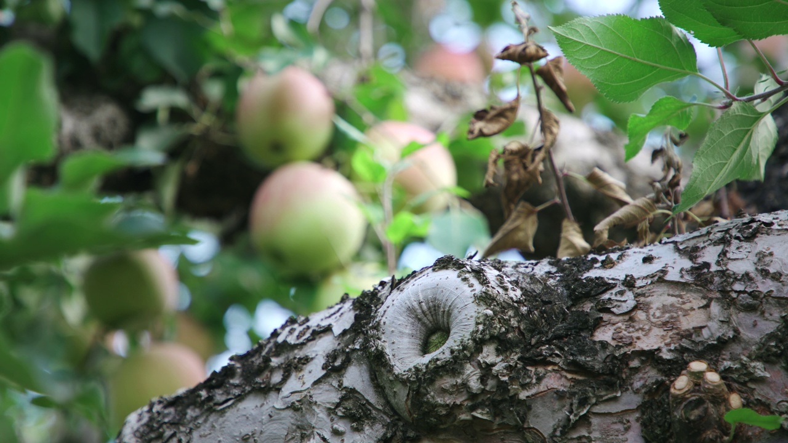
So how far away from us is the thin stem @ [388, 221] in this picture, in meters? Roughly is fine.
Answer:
0.63 m
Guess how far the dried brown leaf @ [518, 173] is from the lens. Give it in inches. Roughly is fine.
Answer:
19 in
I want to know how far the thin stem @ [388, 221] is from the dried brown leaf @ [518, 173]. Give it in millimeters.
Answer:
168 mm
